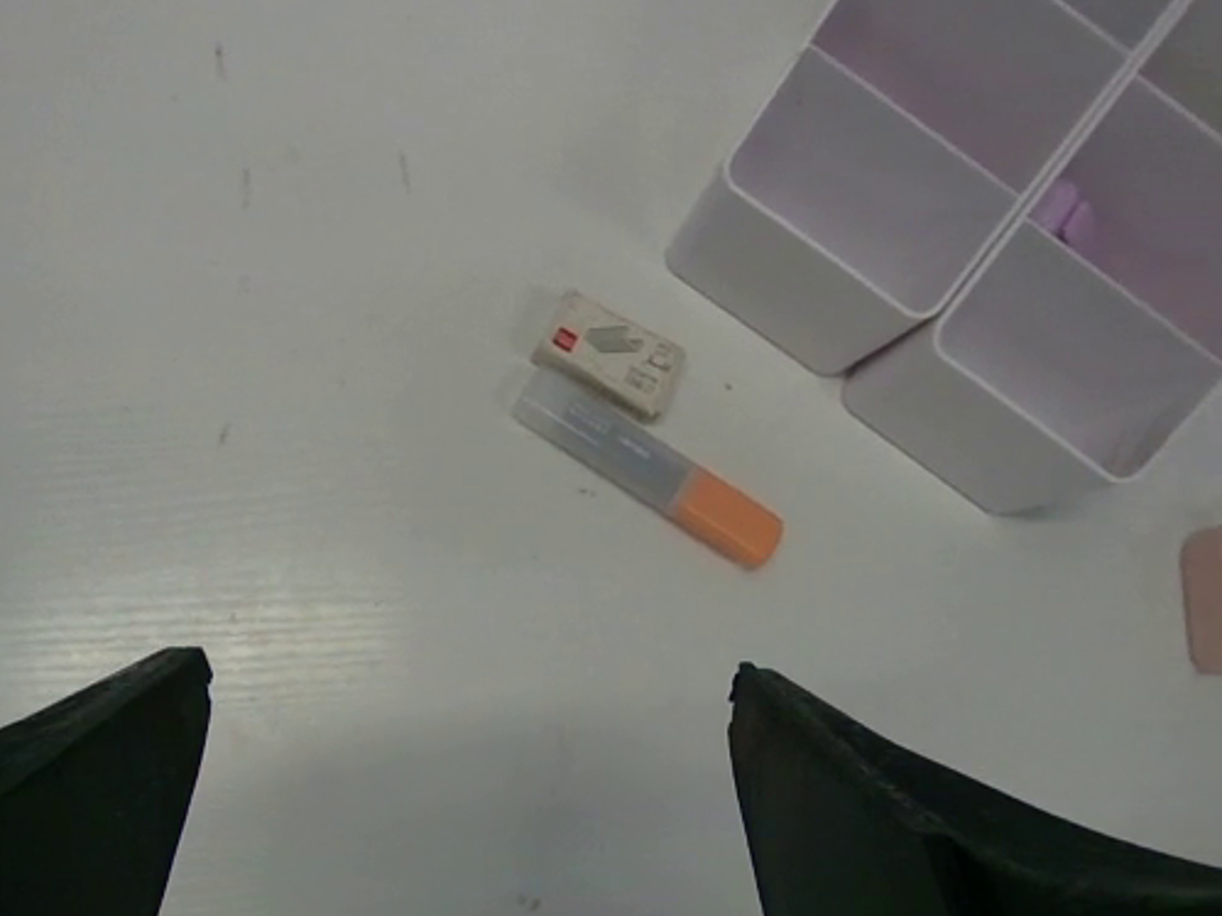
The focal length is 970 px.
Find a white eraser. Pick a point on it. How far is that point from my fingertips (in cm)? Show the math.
Where the fingertips would meet: pixel (463, 679), depth ≈ 14.9 cm
White eraser: pixel (591, 344), depth ≈ 37.9 cm
Ahead = object depth − fingertip depth = 37.9 − 14.9 = 23.0 cm
Right of the fingertips ≈ 4.1 cm
Down from the fingertips ≈ -10.6 cm
Distance = √(ahead² + right² + down²) = √(23.0² + 4.1² + (-10.6)²) = 25.7 cm
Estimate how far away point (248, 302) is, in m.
0.375
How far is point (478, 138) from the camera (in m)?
0.400
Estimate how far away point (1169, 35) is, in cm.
34.4
